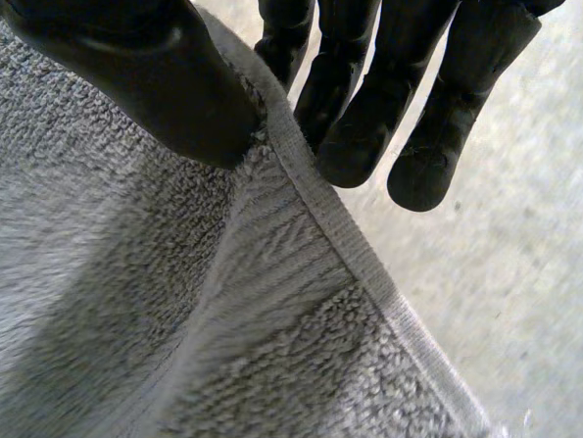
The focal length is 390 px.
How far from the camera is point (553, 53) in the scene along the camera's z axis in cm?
64.9

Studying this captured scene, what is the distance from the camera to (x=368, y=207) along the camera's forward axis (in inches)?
25.43

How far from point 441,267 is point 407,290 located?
0.067 m

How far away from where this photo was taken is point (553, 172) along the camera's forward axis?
626mm

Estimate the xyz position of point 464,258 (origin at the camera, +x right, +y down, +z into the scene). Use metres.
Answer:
(0.282, 0.064, 0.625)

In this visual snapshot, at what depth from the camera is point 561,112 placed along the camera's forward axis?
0.637 m

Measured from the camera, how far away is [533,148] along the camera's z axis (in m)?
0.634

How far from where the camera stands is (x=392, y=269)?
0.630 m

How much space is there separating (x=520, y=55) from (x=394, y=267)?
42.8 centimetres

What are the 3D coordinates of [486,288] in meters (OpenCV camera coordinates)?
(0.313, 0.112, 0.616)

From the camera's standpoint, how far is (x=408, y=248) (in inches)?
24.88

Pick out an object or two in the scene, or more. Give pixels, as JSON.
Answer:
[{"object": "towel", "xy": [180, 333]}]

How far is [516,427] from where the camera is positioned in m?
0.580

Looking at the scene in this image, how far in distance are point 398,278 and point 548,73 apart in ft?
1.430

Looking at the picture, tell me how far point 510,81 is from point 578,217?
25.1cm
